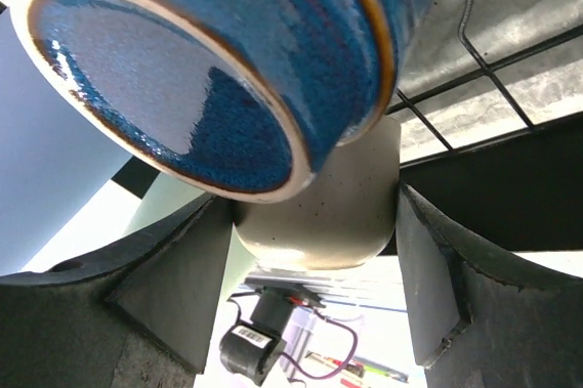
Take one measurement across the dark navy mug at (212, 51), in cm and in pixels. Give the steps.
Physical span ≈ 5.9 cm
Edges: (29, 51), (404, 51)
Span in pixels = 404 − 29 = 375 px
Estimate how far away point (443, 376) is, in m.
0.09
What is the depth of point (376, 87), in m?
0.06
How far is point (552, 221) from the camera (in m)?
0.12
